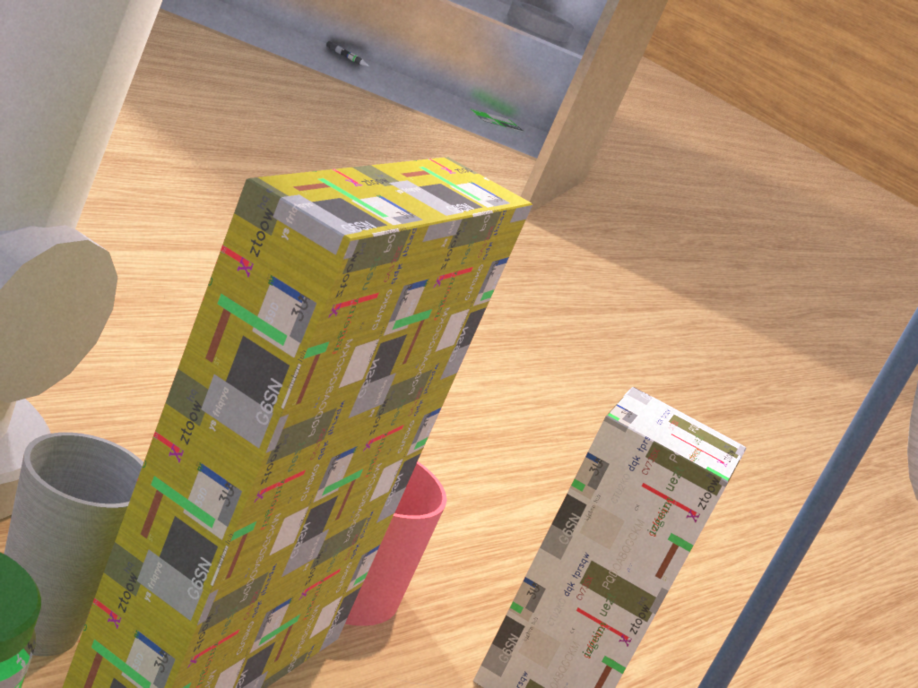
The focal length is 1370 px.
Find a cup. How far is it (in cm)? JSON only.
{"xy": [68, 526], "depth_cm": 67.4}
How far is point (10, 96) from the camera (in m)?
0.709
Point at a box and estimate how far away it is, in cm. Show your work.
Location: (611, 549)
Opposite edges: (548, 531), (666, 594)
Apparent size = √((666 − 548)² + (594 − 531)²) = 134 px
Actual size ≈ 7.7 cm
Distance = focal length × actual size ÷ apparent size = 1370 × 7.7 ÷ 134 = 78.7 cm
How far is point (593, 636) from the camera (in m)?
0.811
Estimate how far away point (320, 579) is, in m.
0.746
